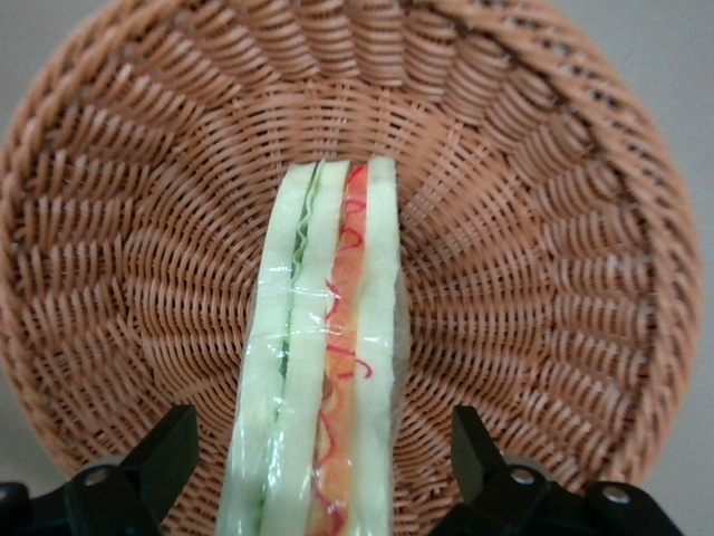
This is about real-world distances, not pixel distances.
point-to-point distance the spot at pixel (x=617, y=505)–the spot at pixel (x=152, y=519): 0.096 m
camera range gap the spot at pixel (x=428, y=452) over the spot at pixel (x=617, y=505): 0.144 m
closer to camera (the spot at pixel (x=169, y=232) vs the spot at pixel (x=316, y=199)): the spot at pixel (x=316, y=199)
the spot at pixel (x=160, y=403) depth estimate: 0.243 m
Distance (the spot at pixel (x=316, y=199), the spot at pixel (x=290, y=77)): 0.065 m
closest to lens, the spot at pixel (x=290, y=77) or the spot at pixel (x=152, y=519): the spot at pixel (x=152, y=519)
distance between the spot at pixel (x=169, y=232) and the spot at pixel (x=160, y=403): 0.099 m
